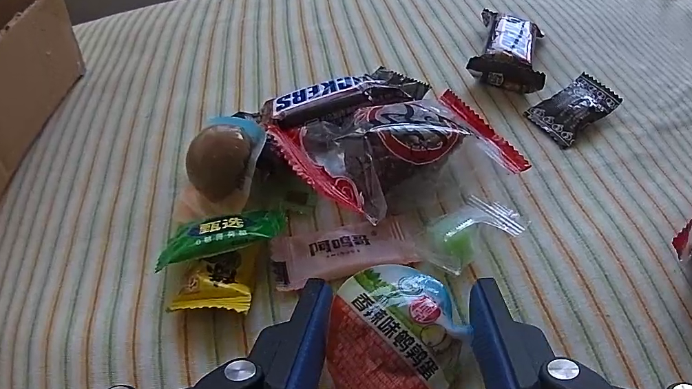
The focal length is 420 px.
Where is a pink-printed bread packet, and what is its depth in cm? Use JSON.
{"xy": [339, 253], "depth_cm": 13.4}
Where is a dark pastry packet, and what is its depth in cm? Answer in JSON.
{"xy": [583, 100], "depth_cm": 19.7}
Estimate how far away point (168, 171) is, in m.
0.159
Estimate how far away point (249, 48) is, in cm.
22.3
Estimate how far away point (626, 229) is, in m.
0.154
